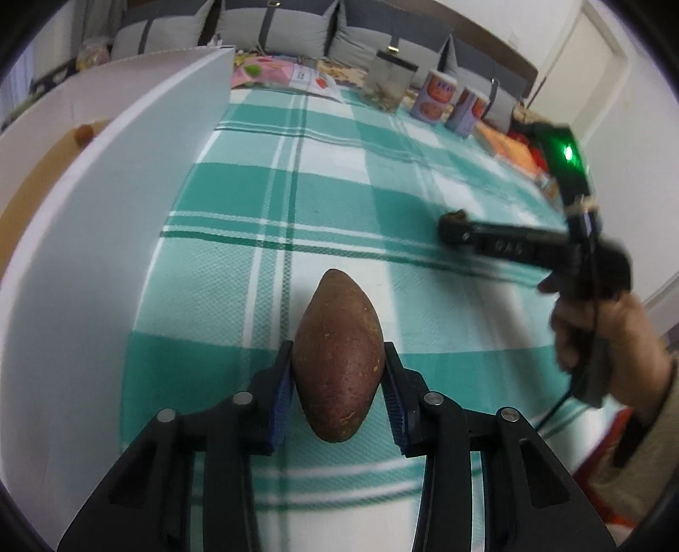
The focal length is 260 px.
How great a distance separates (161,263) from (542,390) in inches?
13.82

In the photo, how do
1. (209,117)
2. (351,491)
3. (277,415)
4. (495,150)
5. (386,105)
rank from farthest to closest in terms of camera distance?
(495,150), (386,105), (209,117), (351,491), (277,415)

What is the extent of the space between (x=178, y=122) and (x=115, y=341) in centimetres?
16.6

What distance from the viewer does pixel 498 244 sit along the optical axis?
0.493ft

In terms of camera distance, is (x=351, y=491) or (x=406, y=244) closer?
(x=351, y=491)

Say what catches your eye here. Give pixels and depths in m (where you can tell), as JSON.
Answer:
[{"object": "white board", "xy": [106, 204]}, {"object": "green checked cloth", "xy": [340, 178], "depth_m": 0.255}, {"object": "brown sweet potato", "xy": [338, 361], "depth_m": 0.093}]

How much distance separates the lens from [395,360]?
0.339 ft

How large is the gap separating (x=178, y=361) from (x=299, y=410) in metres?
0.077

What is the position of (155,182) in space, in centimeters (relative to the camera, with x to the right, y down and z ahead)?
(-12.6, -6.9, 14.3)

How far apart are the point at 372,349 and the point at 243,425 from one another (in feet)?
0.186

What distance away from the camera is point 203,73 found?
0.158 meters

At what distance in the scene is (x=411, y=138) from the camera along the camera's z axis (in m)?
0.376

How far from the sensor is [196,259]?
167 mm

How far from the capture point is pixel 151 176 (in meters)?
0.134

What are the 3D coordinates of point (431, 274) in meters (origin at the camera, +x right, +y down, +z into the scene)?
(0.082, -0.005, 0.217)

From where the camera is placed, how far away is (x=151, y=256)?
156 millimetres

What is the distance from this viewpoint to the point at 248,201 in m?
0.208

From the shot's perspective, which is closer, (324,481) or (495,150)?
(324,481)
